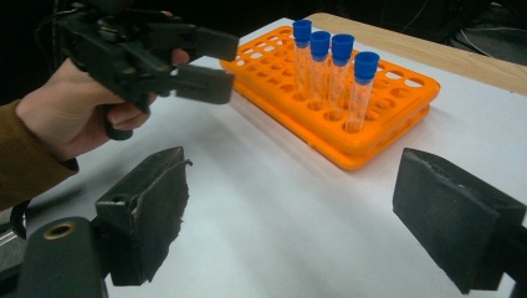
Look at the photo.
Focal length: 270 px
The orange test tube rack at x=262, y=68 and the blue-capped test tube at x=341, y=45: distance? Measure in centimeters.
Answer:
About 15.0 centimetres.
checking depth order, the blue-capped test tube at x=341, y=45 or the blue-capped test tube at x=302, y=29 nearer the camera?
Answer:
The blue-capped test tube at x=341, y=45.
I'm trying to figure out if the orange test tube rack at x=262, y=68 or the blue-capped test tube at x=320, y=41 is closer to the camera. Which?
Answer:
The blue-capped test tube.
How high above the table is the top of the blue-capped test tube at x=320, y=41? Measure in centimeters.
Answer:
About 11.8 centimetres.
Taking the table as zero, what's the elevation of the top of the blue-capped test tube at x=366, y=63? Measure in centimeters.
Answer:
About 11.5 centimetres.
